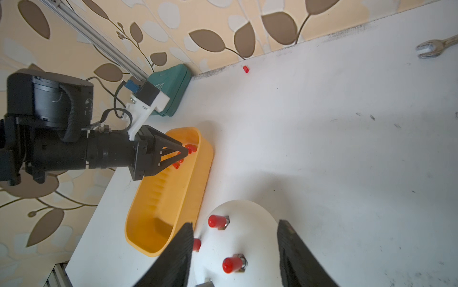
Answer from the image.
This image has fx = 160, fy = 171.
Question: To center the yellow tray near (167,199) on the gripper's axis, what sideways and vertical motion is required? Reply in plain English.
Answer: The in-plane displacement from the gripper axis to the yellow tray near (167,199) amounts to 17.1 cm left and 22.4 cm down.

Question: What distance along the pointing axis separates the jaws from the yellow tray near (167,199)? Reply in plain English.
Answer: Ignoring sideways offset, the yellow tray is ahead of the fingertips along the gripper's axis by 24.3 cm.

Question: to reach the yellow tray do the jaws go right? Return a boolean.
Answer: False

